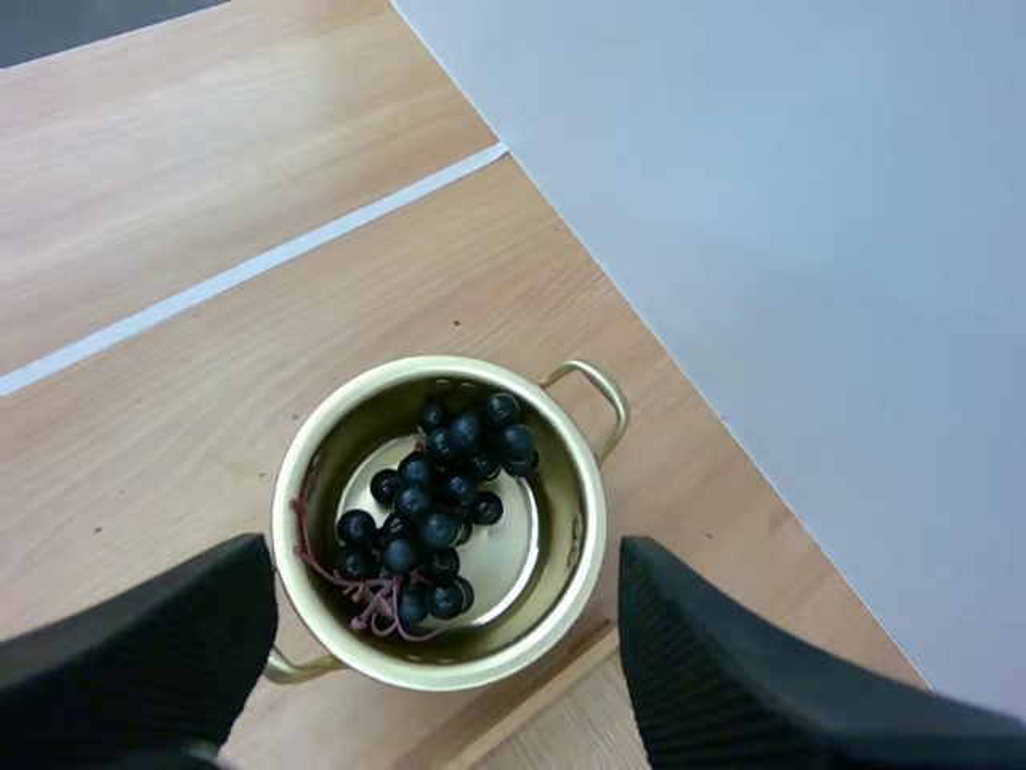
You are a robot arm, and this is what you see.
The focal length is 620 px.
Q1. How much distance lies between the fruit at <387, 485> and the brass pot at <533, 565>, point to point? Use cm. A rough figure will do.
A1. Around 10cm.

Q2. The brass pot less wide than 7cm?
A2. No.

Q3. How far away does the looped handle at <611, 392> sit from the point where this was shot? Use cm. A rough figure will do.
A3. Around 33cm.

